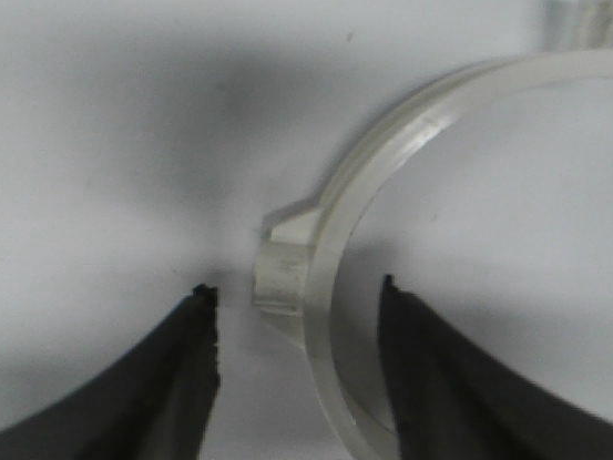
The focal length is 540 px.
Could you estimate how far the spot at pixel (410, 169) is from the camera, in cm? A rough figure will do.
14 cm.
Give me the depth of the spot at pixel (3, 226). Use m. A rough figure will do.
0.12 m.
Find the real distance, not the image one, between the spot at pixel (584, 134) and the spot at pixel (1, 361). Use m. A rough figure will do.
0.16 m.
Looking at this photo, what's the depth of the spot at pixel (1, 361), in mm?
130 mm.
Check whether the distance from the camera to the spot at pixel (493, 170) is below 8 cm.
No.
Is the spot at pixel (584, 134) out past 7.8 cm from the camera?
Yes.
